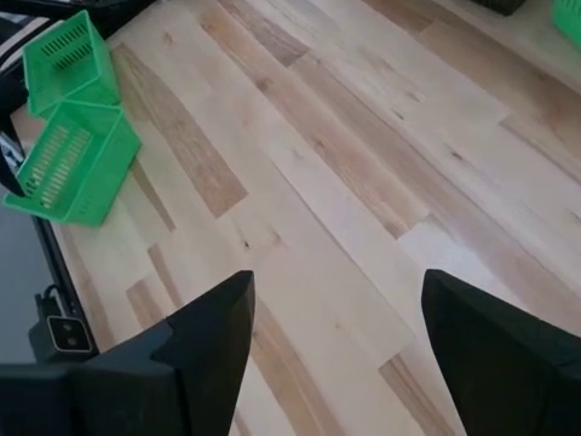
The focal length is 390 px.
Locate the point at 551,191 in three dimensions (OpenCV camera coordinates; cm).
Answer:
(23.6, -2.4, 34.1)

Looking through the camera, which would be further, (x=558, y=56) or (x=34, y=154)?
(x=34, y=154)

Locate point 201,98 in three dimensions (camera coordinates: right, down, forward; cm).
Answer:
(-12.0, -16.1, 53.5)

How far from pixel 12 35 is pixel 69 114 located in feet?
1.310

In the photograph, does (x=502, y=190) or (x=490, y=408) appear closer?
(x=490, y=408)

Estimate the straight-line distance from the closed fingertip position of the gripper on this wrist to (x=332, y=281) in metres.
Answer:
0.273

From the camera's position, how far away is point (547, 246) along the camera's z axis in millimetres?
326

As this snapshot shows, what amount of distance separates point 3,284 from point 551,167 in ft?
2.334

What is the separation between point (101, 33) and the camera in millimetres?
657

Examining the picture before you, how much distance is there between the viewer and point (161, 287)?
1.445ft

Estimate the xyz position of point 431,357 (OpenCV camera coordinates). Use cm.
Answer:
(11.9, 11.8, 32.4)

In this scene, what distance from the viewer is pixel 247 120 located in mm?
492

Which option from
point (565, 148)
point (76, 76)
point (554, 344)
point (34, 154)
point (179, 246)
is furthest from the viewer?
point (76, 76)

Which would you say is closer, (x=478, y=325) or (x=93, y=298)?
(x=478, y=325)

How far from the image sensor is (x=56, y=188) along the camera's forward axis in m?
0.522

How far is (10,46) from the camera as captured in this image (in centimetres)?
76.0

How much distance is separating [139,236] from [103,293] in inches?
3.03

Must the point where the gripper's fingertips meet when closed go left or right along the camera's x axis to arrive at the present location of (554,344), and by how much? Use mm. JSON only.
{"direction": "right", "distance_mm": 29}

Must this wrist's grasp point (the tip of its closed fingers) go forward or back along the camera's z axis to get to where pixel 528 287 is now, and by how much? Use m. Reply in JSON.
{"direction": "forward", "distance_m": 0.210}

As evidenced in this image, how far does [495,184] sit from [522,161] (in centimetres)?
3.4

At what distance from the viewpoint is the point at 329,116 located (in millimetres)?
453

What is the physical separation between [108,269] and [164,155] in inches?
6.23

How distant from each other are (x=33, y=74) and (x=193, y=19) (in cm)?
25.7

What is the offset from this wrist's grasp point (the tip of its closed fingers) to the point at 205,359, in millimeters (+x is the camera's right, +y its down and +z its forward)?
(-30, 5, -41)

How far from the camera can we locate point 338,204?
1.337ft

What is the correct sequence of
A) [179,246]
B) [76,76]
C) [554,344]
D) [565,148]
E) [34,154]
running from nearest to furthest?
[554,344]
[565,148]
[179,246]
[34,154]
[76,76]

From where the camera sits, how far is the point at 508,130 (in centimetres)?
37.6
